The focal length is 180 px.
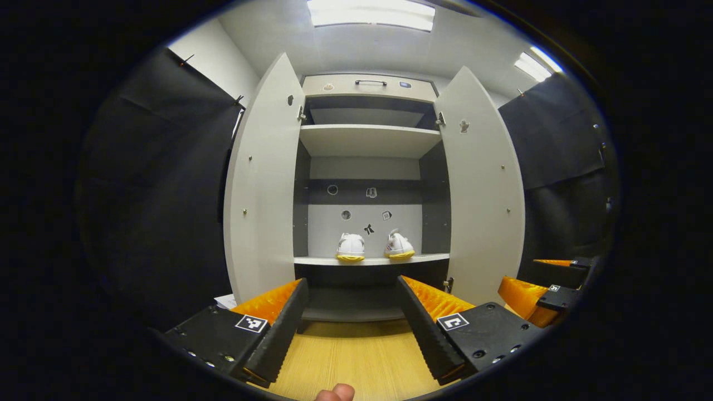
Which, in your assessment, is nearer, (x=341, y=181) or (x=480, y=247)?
(x=480, y=247)

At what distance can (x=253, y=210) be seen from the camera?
24.8cm

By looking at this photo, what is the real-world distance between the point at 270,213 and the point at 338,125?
1.157 feet

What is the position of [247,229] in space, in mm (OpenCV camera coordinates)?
(-159, 46, 224)

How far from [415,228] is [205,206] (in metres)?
1.010

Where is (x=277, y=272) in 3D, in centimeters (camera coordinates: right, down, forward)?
(-15.8, 16.3, 31.2)

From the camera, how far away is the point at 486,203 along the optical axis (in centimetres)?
29.6

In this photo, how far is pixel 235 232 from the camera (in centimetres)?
19.6

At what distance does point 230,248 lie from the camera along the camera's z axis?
181mm

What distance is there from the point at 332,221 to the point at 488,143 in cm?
59.6

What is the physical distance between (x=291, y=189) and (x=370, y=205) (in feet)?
1.149

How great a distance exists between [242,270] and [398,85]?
0.736 m

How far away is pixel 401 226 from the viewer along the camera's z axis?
69.5 centimetres

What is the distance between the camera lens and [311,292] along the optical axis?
0.511m

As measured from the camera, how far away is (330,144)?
1.975 ft

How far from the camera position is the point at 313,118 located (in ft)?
2.130

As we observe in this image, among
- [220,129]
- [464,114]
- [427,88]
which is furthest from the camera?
[220,129]

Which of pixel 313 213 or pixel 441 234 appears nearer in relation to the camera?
pixel 441 234

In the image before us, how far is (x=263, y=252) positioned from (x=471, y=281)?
1.434 feet

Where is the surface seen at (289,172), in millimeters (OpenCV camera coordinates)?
(-163, -84, 413)

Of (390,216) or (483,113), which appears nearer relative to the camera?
(483,113)

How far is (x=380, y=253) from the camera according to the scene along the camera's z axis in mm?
690

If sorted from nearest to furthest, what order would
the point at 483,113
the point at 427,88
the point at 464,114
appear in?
1. the point at 483,113
2. the point at 464,114
3. the point at 427,88
